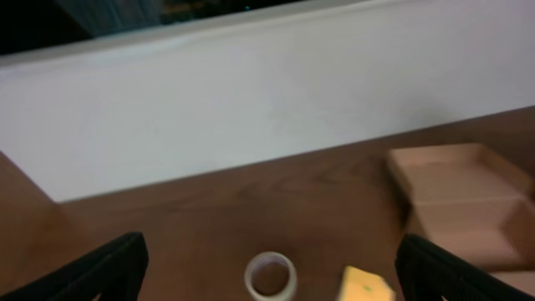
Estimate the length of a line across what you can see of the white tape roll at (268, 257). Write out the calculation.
Physical size ~ 9.8 cm
Edges: (244, 276), (296, 276)
Size in pixels = 296 - 244 = 52 px
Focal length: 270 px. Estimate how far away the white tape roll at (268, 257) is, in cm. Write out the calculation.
Distance = focal length * physical size / size in pixels = 270 * 9.8 / 52 = 50.9 cm
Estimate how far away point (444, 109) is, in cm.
75.7
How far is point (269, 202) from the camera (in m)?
0.659
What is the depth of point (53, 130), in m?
0.609
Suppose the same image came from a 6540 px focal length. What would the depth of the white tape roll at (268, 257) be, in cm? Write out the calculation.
Distance = focal length * physical size / size in pixels = 6540 * 9.8 / 52 = 1232.5 cm
